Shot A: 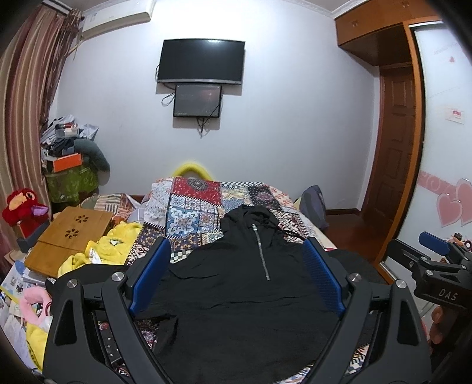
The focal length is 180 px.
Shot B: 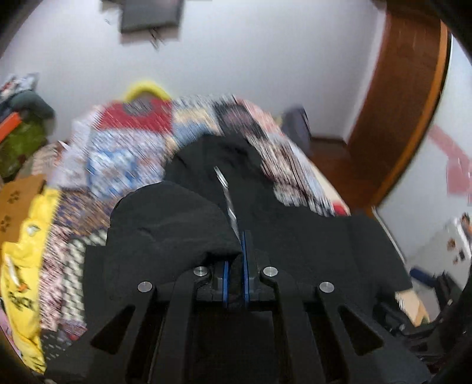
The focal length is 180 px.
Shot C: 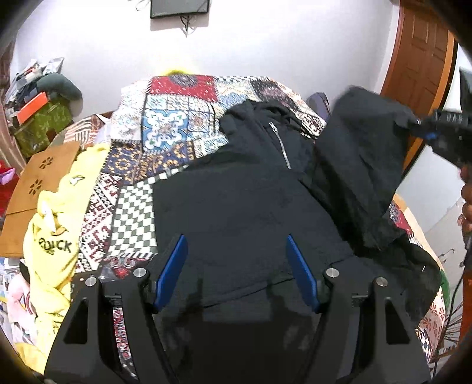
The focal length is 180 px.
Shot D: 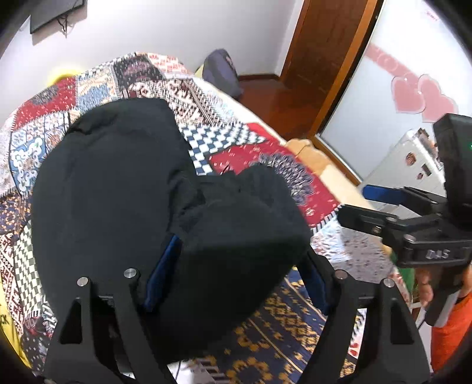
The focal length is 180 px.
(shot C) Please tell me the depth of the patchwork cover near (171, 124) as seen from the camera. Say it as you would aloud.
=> eighteen inches
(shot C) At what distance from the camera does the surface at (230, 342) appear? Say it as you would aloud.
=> five inches
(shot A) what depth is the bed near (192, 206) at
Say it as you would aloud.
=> twenty-nine inches
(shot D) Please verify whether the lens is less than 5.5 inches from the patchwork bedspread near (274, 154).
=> no
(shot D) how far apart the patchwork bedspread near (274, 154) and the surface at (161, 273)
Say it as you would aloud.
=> twelve inches
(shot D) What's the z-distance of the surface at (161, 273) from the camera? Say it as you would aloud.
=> three inches
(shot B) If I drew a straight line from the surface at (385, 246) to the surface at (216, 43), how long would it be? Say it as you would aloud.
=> fifty-four inches
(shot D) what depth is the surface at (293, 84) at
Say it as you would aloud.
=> sixty-five inches
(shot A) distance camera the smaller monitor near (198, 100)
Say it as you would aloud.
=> fifty-two inches
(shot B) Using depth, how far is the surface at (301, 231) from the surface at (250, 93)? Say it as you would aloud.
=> fifty inches
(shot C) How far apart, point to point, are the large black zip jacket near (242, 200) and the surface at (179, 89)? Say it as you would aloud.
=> eighteen inches
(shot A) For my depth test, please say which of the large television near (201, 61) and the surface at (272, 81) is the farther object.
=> the surface at (272, 81)
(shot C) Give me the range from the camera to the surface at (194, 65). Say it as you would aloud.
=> forty-two inches
